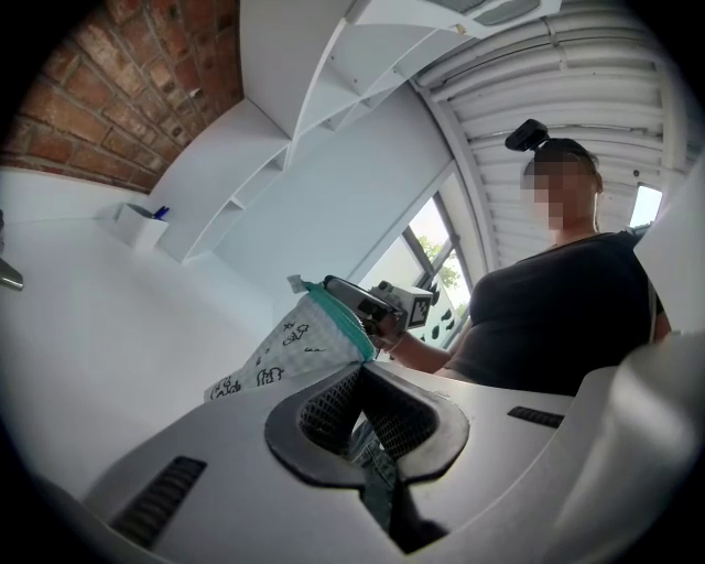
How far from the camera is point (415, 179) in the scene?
1.21m

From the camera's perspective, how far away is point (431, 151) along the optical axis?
3.947 ft

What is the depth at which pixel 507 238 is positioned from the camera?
1.82 metres

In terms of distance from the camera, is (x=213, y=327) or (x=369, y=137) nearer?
(x=213, y=327)

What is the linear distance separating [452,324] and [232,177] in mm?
3545

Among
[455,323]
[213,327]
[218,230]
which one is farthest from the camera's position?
[455,323]

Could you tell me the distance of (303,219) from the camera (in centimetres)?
86.9

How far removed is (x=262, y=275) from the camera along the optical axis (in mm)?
845

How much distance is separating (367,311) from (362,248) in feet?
3.16

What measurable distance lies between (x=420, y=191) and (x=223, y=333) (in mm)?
1562

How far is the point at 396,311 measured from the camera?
0.850 ft

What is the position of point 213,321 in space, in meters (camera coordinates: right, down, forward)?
(-0.350, 0.096, 0.326)

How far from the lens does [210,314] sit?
338mm

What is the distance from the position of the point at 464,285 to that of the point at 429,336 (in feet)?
3.77

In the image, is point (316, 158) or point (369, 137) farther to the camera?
point (369, 137)

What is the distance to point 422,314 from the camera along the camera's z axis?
0.28 metres

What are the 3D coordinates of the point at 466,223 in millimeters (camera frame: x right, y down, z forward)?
(1407, -756, 1860)

